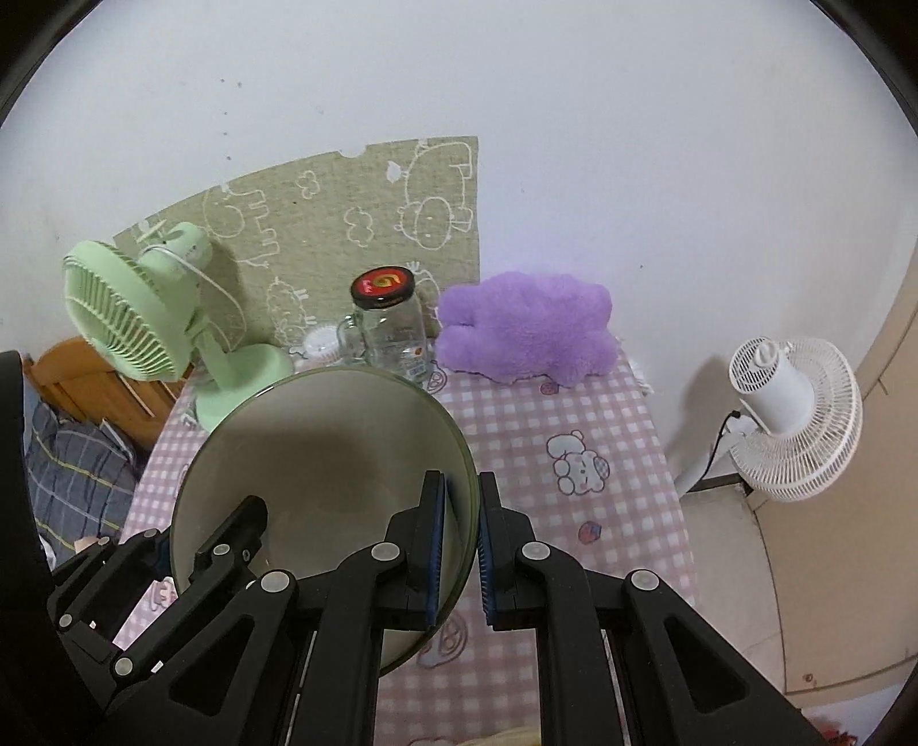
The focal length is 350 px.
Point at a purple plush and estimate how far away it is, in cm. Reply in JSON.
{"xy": [508, 327], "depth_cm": 40.2}
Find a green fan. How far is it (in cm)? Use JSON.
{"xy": [164, 319], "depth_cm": 24.3}
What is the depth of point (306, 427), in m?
0.158
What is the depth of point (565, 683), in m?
0.041
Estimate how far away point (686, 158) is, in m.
0.297
